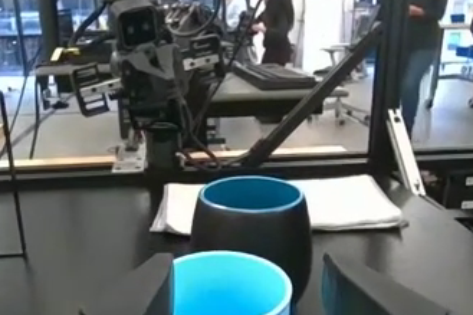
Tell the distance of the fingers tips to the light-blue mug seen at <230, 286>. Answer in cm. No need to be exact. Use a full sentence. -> The distance separating the light-blue mug seen at <230, 286> from the fingertips is 22 cm.
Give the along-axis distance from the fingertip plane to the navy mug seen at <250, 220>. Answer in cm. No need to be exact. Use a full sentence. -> Ignoring sideways offset, the navy mug seen at <250, 220> is ahead of the fingertips along the tool axis by 23 cm.
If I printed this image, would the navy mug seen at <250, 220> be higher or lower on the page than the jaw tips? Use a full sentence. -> The navy mug seen at <250, 220> is higher in the image.
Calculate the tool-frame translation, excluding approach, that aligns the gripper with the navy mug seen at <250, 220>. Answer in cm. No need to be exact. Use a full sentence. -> In gripper coordinates, pointing the fingers straight at the navy mug seen at <250, 220> calls for a shift of 2 cm to the right and 8 cm down.
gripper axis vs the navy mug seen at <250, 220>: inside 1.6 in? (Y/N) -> N
